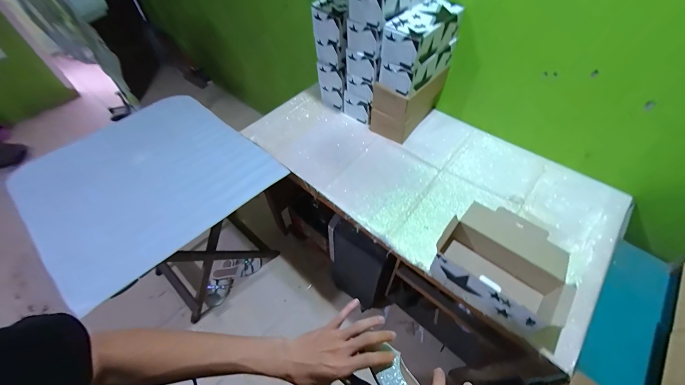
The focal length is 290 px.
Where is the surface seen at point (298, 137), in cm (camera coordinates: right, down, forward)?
(-18.2, -22.8, 118.8)

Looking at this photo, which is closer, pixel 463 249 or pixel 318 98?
pixel 463 249

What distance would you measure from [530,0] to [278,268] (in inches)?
59.85

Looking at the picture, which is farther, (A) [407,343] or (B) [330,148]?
(A) [407,343]

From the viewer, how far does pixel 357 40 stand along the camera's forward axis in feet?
3.04

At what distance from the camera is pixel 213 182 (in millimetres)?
1020

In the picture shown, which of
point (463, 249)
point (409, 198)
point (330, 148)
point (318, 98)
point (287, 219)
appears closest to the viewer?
point (463, 249)

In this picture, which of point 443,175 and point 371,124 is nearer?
point 443,175

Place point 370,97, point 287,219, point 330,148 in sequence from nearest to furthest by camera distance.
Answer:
point 370,97, point 330,148, point 287,219

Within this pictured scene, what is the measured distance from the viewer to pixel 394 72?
911mm

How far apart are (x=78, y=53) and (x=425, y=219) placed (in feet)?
7.24

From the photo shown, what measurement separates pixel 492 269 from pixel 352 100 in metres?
0.77

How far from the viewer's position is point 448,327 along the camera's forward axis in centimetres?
120.7

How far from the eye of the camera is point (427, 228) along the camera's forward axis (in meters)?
0.88

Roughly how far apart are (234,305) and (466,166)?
1.31m

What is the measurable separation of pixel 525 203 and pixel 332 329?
0.79 meters

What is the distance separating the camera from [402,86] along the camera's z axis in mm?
923

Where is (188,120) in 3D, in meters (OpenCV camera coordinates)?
(-0.626, -0.292, 1.172)

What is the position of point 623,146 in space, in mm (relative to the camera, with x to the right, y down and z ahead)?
(901, -148, 923)

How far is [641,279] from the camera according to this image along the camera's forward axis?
2.903 feet

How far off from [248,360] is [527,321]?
60.3 cm

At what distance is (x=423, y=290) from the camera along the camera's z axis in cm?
108.5

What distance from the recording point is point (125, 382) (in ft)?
1.17
